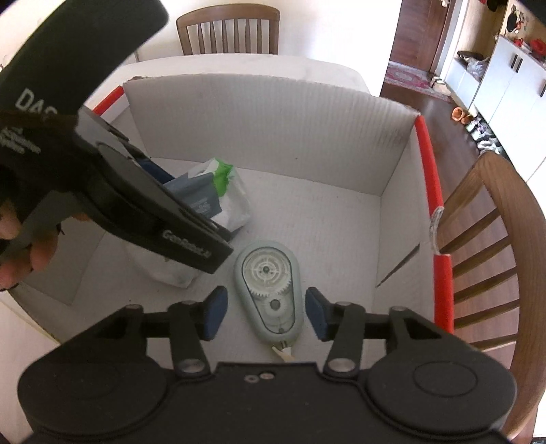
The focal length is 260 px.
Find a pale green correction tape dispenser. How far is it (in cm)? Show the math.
Pixel: (269, 290)
Edge pixels: (260, 241), (278, 348)
Span in the image = sqrt((278 - 260)^2 + (348 - 241)^2) = 109 px
Real span ≈ 8.4 cm
Distance from the camera = focal length * real span / span in the image = 260 * 8.4 / 109 = 20.0 cm
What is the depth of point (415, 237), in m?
0.135
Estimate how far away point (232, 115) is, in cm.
20.9
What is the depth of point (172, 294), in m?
0.196
